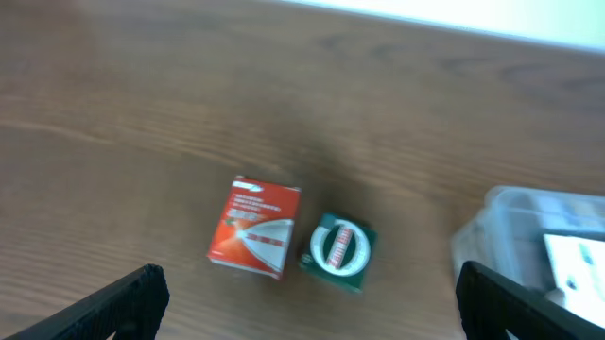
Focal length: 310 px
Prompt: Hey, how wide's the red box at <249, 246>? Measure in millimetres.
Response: 71 mm

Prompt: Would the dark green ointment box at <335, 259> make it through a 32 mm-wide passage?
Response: nope

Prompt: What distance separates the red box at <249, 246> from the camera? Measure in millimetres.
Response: 293 mm

